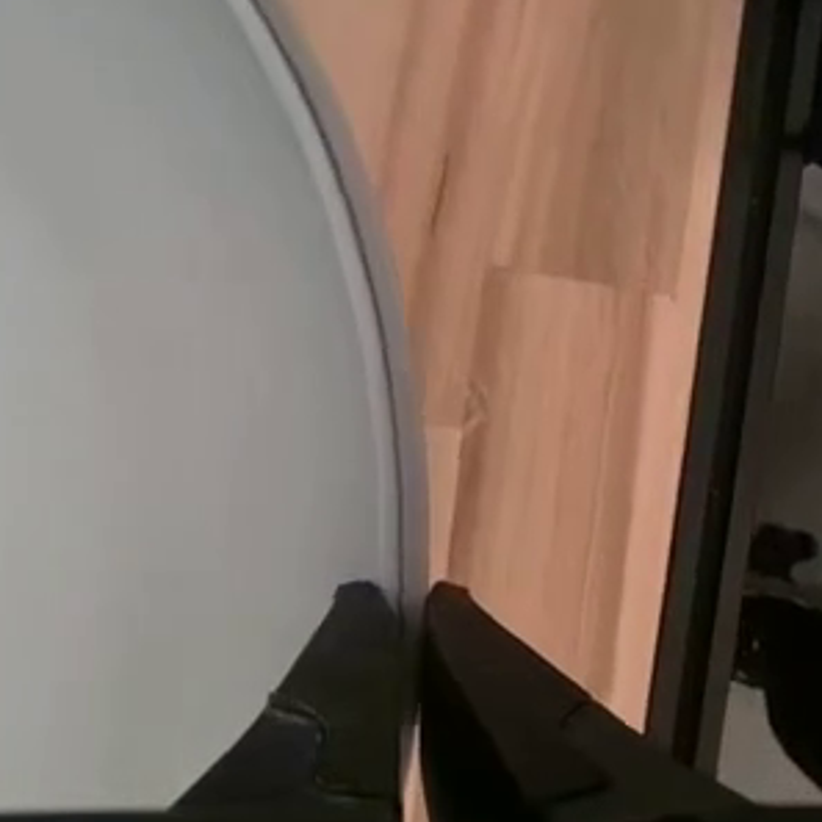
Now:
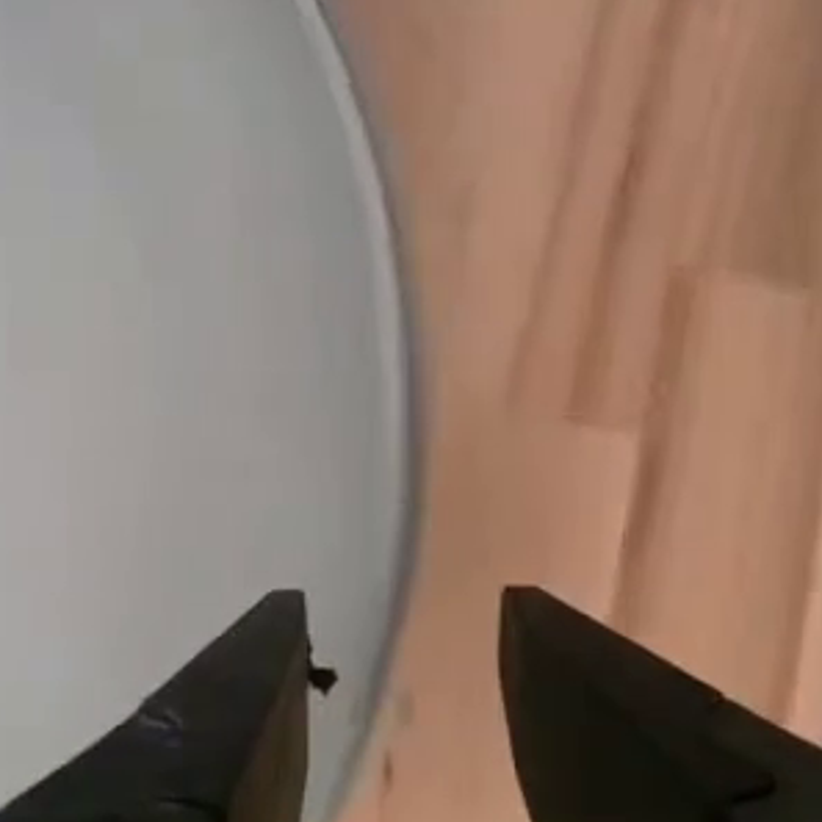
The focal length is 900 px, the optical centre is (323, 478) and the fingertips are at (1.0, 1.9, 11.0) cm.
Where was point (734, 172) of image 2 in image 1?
[542, 176]
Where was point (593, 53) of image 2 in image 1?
[408, 55]
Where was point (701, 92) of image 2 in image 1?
[509, 96]
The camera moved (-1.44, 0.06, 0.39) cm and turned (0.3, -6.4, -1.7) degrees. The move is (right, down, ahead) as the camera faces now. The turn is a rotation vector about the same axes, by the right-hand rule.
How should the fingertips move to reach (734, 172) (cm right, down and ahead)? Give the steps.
Same point in image 1: (542, 176)
Lens distortion: small
Without the rotation = (542, 176) rotated by (-0.3, 6.4, 1.7) degrees = (661, 179)
Parallax in x = 661 − 734 = -73 px
Pixels from centre = 661 − 323 = 338 px
Depth = (focal length × move right − pixels from centre × move ahead) / parallax = (900 × (-1.44) − 338 × 0.39) / (-73) = (-1296 − 131.82) / (-73) = -1427.82 / (-73) = 19.6 cm
Right of the camera ≈ 9.1 cm
Down from the camera ≈ -6.7 cm
From the fingertips = (right, down, depth) − fingertips = (9.1, -6.7, 19.6) − (1.0, 1.9, 11.0) = (8.1, -8.6, 8.6) cm
Between the fingers? no
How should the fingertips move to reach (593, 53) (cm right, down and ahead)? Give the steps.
Same point in image 1: (408, 55)
Lens distortion: small
Without the rotation = (408, 55) rotated by (-0.3, 6.4, 1.7) degrees = (523, 58)
Parallax in x = 523 − 593 = -70 px
Pixels from centre = 523 − 323 = 200 px
Depth = (focal length × move right − pixels from centre × move ahead) / parallax = (900 × (-1.44) − 200 × 0.39) / (-70) = (-1296 − 78) / (-70) = -1374 / (-70) = 19.6 cm
Right of the camera = (x − centre x) × depth / focal length = (593 − 323) × 19.6 / 900 = 5.9 cm
Down from the camera = (y − centre y) × depth / focal length = (53 − 478) × 19.6 / 900 = -9.3 cm
From the fingertips = (right, down, depth) − fingertips = (5.9, -9.3, 19.6) − (1.0, 1.9, 11.0) = (4.9, -11.2, 8.6) cm
Between the fingers? no
